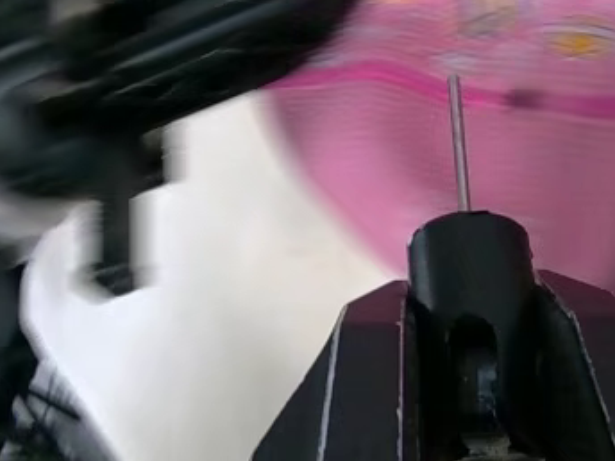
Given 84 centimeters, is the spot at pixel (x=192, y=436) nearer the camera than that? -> Yes.
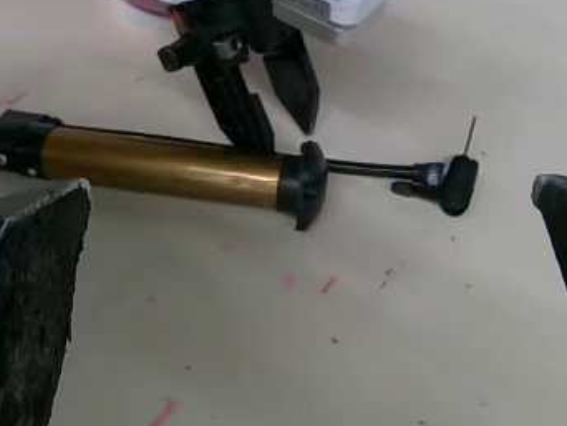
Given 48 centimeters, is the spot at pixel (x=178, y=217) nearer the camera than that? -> Yes.
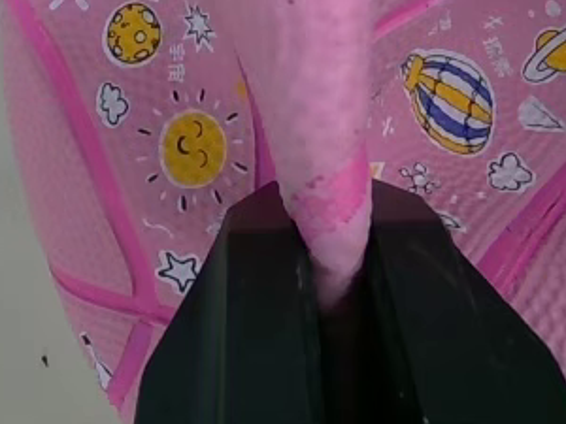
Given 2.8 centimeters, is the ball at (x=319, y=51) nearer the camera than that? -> No.
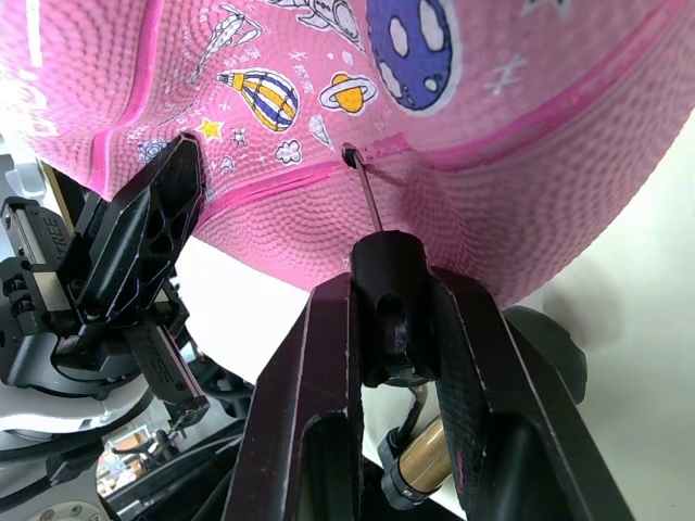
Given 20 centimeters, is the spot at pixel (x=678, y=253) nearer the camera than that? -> Yes.
